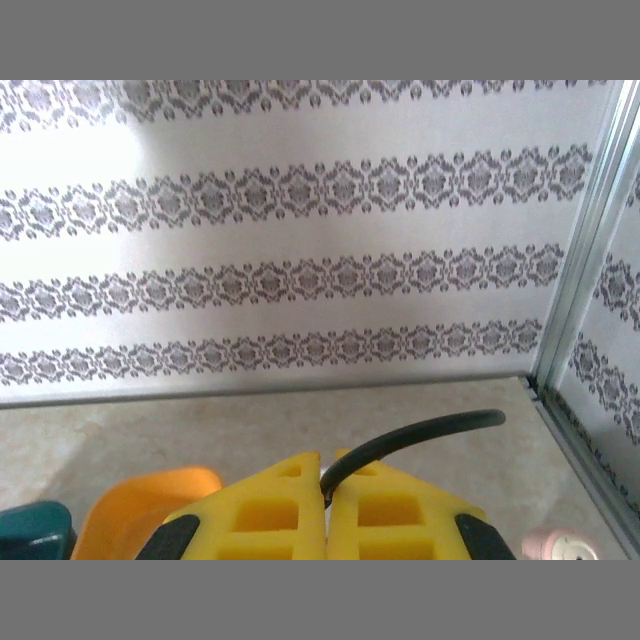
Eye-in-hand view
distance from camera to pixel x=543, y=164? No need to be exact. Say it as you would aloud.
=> five hundred seven millimetres
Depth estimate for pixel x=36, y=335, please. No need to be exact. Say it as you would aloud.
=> six hundred fifty-two millimetres
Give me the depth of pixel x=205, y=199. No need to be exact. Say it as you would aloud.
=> five hundred thirty-four millimetres
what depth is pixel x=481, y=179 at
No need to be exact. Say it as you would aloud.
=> five hundred nineteen millimetres
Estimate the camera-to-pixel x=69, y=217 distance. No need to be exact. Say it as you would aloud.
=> five hundred forty-four millimetres
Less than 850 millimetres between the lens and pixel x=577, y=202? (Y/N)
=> Y
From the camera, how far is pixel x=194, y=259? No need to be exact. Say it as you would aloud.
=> five hundred eighty-two millimetres
